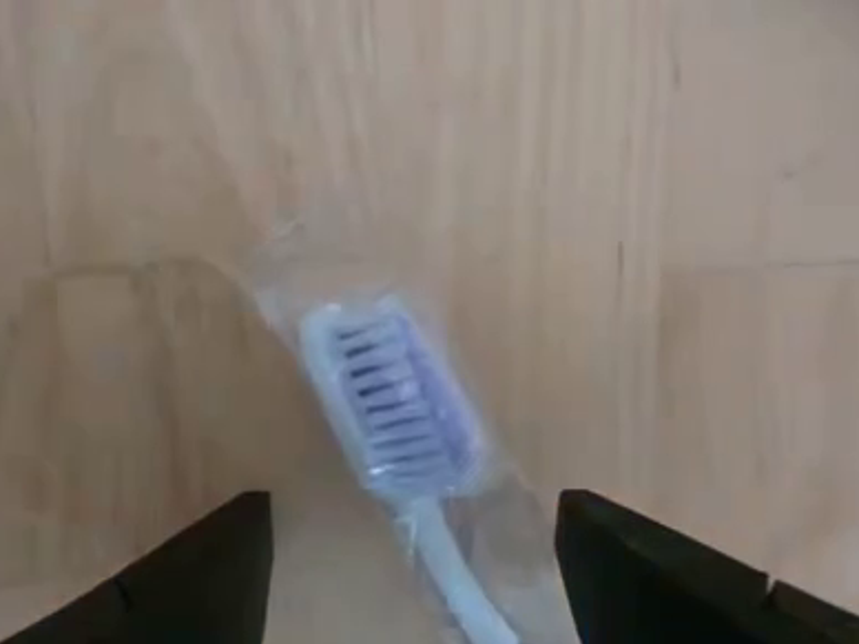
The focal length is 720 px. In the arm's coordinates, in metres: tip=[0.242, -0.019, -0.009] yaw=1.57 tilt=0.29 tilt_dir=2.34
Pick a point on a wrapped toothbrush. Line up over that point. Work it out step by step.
Wrapped toothbrush: pixel (395, 426)
Going straight down, the gripper lands at: (413, 515)
Offset right in the image ≈ -0.004 m
Offset up in the image ≈ 0.015 m
Image right, in the arm's axes = (cos(yaw), sin(yaw)) = (cos(1.57), sin(1.57)) = (0.001, 1.000)
Image up, in the arm's axes = (-sin(yaw), cos(yaw)) = (-1.000, 0.001)
Move = offset right · image right + offset up · image up = -0.004 · (0.001, 1.000) + 0.015 · (-1.000, 0.001) = (-0.015, -0.004) m
Target = tip + move = (0.242, -0.019) + (-0.015, -0.004) = (0.227, -0.023) m
Length of the move = √((-0.015)² + (-0.004)²) = 0.016 m
Already lined up (within 0.02 m)? 0.016 < 0.02, so yes
